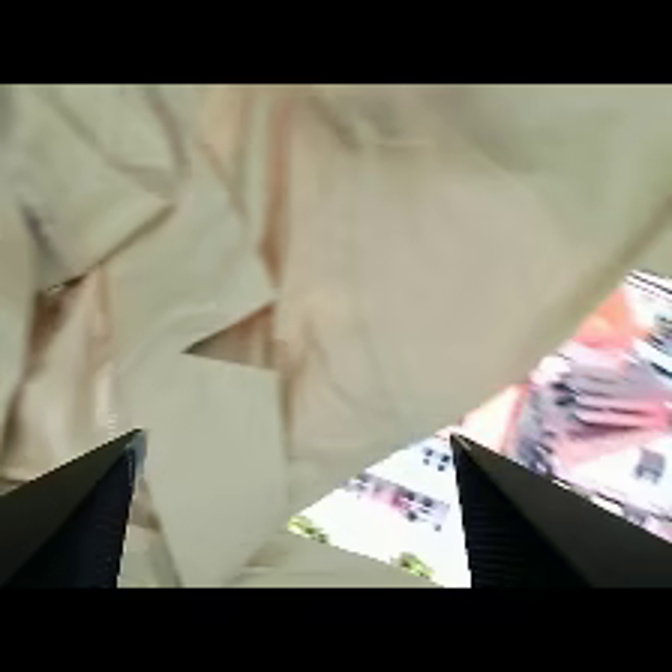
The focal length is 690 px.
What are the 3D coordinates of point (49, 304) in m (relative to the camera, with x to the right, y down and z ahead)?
(-0.123, -0.035, 0.351)

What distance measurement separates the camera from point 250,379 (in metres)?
0.339

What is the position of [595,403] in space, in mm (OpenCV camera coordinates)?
(141, 15, 320)

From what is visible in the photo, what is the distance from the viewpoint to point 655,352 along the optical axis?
12.44 inches

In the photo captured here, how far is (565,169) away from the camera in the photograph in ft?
1.070

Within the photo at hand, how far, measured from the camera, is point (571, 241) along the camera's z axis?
324mm

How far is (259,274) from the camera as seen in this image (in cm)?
33.8

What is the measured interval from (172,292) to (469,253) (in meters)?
0.146

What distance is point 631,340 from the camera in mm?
318

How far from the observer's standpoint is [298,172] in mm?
340

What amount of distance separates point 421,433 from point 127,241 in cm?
17.5

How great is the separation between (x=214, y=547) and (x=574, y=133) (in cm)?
26.4

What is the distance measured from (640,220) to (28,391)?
30.7 centimetres

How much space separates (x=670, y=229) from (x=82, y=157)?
28.6 centimetres

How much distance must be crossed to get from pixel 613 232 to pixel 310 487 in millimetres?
187

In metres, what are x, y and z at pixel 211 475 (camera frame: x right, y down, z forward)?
(-0.039, 0.051, 0.340)

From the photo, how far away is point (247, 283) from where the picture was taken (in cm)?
33.9

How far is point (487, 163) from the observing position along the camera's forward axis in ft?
1.082
